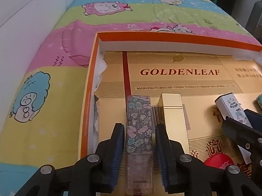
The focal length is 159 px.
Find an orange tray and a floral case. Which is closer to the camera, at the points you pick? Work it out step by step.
Orange tray: pixel (90, 75), depth ≈ 14.3 cm
Floral case: pixel (139, 132), depth ≈ 11.5 cm
Compare the depths: 11.5 < 14.3
Closer to the camera: floral case
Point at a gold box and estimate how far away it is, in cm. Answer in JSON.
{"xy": [173, 116], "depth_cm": 12.7}
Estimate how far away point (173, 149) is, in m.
0.088
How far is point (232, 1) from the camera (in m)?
1.697
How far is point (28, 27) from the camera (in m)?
0.184
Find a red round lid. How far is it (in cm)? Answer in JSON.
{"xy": [217, 161], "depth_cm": 11.0}
